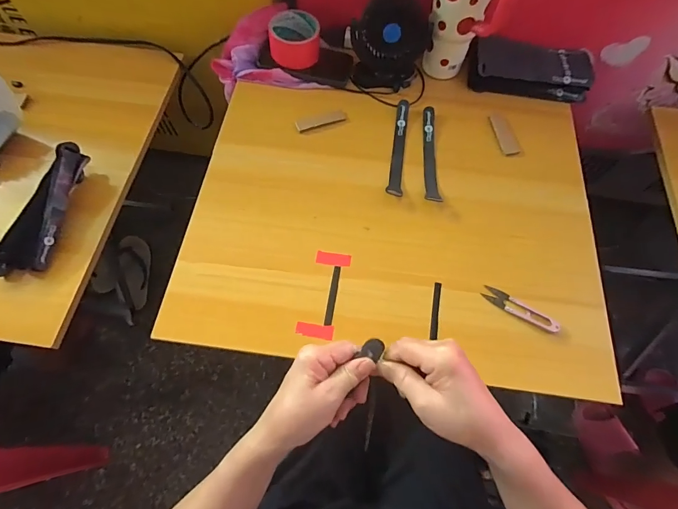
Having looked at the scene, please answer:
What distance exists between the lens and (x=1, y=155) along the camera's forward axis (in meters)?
0.631

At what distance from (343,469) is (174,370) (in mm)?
706

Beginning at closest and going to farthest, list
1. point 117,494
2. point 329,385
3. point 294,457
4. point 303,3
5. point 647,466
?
point 329,385
point 294,457
point 303,3
point 647,466
point 117,494

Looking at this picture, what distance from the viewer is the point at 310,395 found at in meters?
0.314

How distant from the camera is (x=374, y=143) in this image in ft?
1.952

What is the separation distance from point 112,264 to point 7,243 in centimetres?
55.0

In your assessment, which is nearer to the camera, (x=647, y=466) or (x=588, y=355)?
(x=588, y=355)

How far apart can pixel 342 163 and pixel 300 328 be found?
0.878 feet

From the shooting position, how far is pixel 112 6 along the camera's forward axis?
0.778 m

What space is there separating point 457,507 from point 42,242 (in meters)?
0.682

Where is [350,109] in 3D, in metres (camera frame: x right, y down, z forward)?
(0.020, -0.249, 0.620)

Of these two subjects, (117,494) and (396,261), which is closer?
(396,261)

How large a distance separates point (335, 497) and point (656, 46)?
0.882 meters

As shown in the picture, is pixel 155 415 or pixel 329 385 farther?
pixel 155 415

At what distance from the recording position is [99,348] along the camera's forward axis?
1.027 metres

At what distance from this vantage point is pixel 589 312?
0.492 m

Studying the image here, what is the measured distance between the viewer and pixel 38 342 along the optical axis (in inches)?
20.27

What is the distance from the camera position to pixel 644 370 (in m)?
1.011

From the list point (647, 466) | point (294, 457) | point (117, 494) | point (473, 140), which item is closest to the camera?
point (294, 457)

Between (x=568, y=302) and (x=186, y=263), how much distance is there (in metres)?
0.529

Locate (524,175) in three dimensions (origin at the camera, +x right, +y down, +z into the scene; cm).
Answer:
(29.4, -12.6, 57.3)

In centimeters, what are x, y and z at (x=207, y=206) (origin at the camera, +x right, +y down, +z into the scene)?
(-19.3, -7.1, 53.3)

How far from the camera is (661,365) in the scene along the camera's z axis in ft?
3.164
